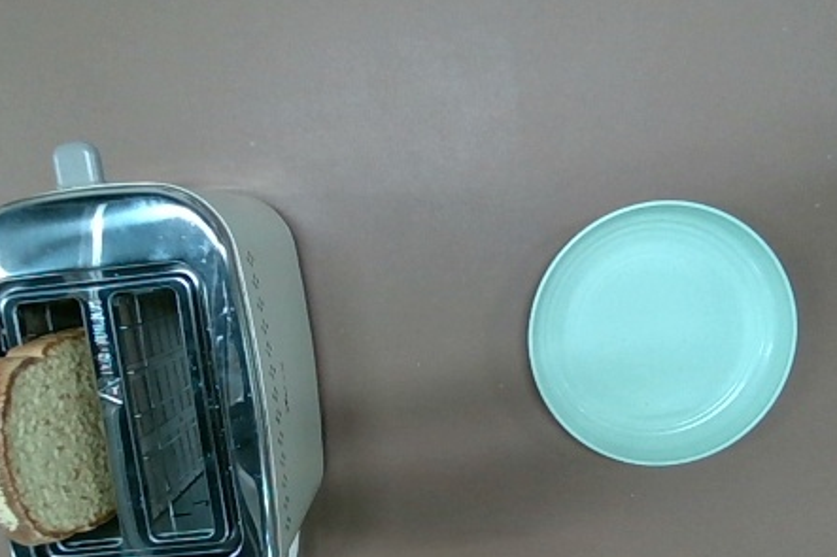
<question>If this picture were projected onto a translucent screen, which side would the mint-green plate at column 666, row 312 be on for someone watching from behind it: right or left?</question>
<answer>left</answer>
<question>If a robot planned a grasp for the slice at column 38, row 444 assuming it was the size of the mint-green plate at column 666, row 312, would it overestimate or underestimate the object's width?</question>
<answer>overestimate</answer>
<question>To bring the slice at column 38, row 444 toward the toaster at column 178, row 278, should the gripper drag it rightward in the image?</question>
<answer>yes</answer>
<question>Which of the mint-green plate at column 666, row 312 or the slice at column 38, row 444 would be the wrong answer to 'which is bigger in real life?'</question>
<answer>the slice</answer>
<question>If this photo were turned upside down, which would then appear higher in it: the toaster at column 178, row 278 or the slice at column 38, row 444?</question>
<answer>the slice</answer>
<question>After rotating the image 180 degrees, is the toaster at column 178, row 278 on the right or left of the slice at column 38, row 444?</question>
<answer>left</answer>
